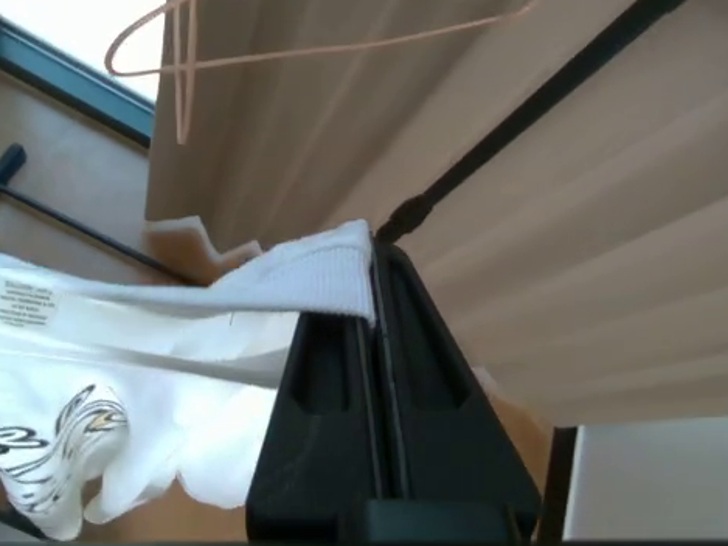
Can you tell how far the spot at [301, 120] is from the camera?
0.853 metres or so.
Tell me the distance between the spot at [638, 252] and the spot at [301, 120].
They're about 0.587 metres apart.
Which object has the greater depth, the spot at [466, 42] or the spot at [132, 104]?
It would be the spot at [132, 104].
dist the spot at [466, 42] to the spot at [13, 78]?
Straight line: 1.245 metres.
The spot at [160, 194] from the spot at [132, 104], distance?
I'd say 0.336 metres.
